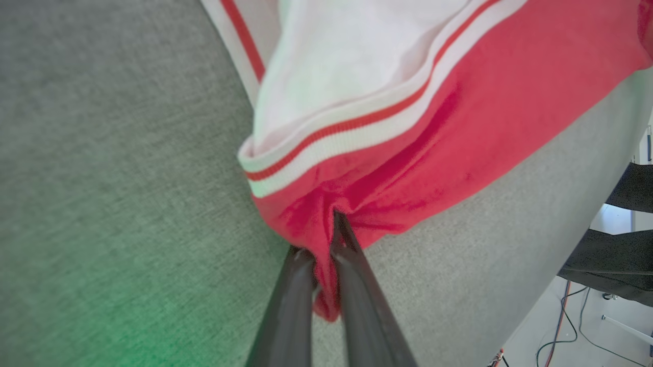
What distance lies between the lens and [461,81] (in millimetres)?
140

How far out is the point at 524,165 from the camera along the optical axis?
0.196 m

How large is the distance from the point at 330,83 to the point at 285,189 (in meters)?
0.048

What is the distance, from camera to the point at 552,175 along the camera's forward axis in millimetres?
219

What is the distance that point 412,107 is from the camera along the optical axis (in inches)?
4.84

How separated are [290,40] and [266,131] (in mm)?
36

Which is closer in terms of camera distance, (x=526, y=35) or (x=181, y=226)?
(x=181, y=226)

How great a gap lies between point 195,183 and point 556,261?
1.128 feet

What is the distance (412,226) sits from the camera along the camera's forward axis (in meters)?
0.135

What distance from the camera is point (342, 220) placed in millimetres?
96

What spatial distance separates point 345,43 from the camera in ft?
0.344

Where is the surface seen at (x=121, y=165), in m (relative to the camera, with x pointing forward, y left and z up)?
(0.080, 0.067, 0.003)

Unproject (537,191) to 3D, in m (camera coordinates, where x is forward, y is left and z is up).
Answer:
(0.210, -0.182, -0.014)

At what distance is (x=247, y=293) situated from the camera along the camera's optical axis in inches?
3.95

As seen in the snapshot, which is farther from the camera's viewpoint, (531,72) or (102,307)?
(531,72)

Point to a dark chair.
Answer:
(623, 254)

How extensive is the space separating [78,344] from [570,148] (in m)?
0.358
